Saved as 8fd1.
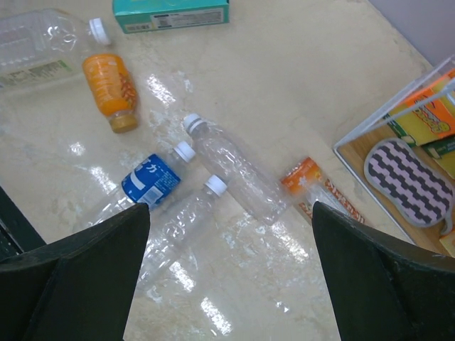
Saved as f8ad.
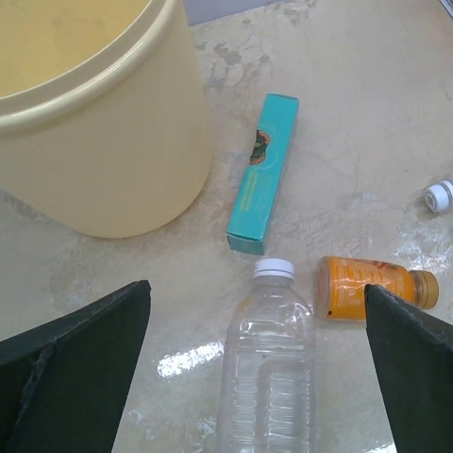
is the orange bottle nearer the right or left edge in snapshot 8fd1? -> Left.
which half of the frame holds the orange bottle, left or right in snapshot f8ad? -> Right.
